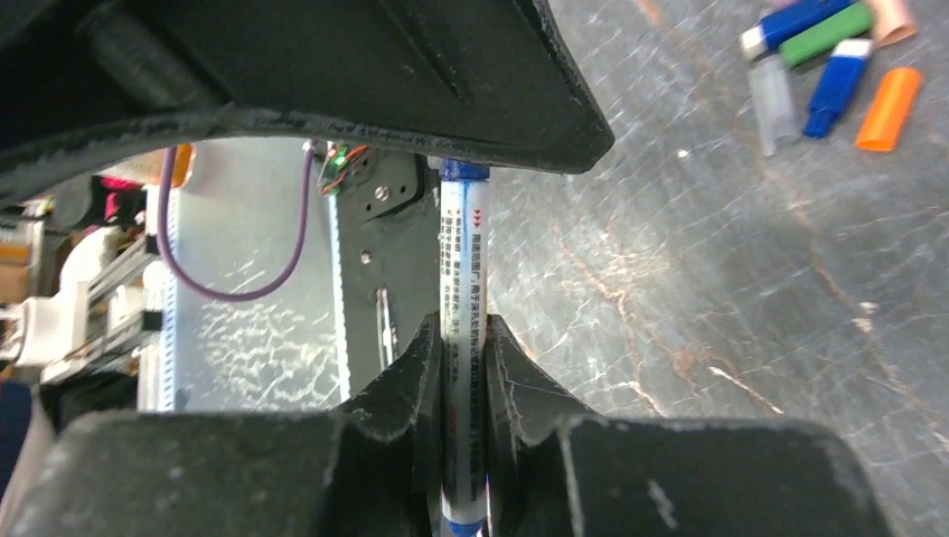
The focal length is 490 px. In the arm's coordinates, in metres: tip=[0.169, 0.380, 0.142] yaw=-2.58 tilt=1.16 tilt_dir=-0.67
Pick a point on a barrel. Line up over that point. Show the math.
Barrel: at (459, 291)
Where the gripper would land: (627, 333)
Error right in the image ≈ 0.022 m (measured parallel to the ground, though from here the point appears left of the landing spot)
Error up in the image ≈ 0.006 m
Image right, in the arm's axes = (cos(yaw), sin(yaw)) = (cos(-2.58), sin(-2.58)) = (-0.846, -0.533)
Image up, in the arm's axes = (-sin(yaw), cos(yaw)) = (0.533, -0.846)
Move = error right × image right + error up × image up = 0.022 × (-0.846, -0.533) + 0.006 × (0.533, -0.846) = (-0.015, -0.017) m
Target = tip + move = (0.169, 0.380) + (-0.015, -0.017) = (0.154, 0.363) m
Length of the move = √((-0.015)² + (-0.017)²) = 0.023 m
Lined up before the move (within 0.02 m)? 0.023 ≥ 0.02, so no
